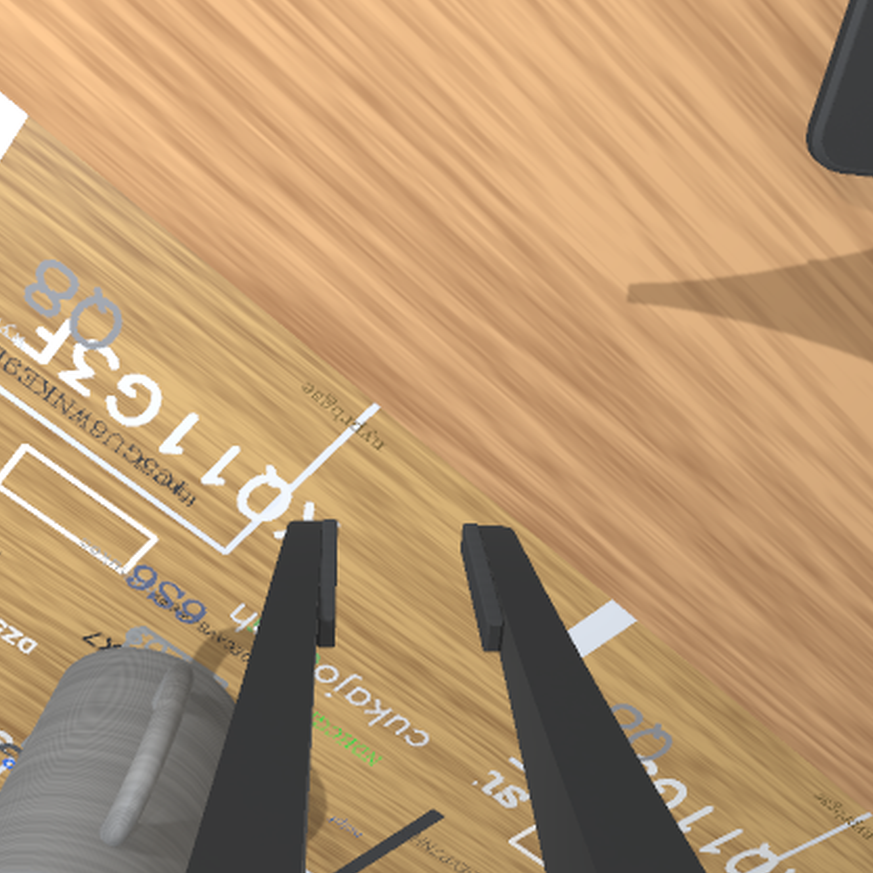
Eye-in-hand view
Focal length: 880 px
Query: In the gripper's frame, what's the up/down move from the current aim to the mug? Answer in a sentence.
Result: According to the wrist camera, the mug sits relative to the claw's center line at 16.8 cm down.
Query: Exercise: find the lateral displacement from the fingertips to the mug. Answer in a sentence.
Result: The lateral move that lines the hand up with the mug is 9.9 cm to the left.
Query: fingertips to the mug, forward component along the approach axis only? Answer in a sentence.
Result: The approach depth from the fingertips to the mug is about 12.2 cm.
